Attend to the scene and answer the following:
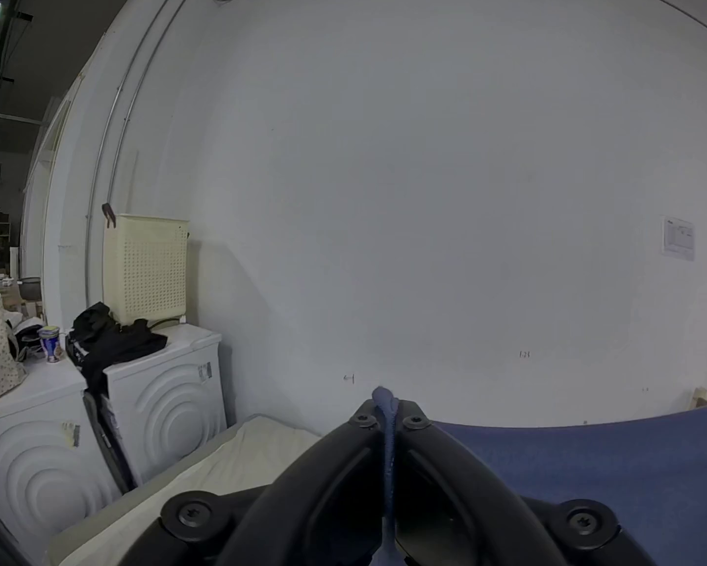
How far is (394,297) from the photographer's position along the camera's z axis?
0.977m

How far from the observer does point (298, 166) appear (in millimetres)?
1078

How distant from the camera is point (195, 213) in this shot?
4.335 feet

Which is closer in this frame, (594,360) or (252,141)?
(594,360)

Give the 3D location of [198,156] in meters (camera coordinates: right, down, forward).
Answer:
(-0.871, -0.678, 1.302)

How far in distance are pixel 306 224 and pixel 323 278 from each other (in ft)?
0.731

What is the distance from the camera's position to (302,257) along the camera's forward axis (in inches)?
43.20

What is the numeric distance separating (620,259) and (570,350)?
1.270 feet

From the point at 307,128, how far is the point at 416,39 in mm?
605

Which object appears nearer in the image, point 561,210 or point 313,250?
point 561,210

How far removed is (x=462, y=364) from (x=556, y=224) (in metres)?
0.596

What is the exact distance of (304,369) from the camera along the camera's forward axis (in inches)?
44.59

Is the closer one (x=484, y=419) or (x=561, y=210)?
(x=561, y=210)

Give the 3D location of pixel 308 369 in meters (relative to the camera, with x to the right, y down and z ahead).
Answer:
(-0.194, 0.355, 1.126)

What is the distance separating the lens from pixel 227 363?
1.301 meters

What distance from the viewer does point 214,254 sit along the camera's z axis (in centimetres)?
128.0

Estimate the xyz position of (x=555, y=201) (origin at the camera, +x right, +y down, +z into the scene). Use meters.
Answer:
(0.681, -0.281, 0.756)

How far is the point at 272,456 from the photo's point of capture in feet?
2.823

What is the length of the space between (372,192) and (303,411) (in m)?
0.957

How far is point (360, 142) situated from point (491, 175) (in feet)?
1.635

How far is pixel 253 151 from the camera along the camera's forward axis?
115.9cm
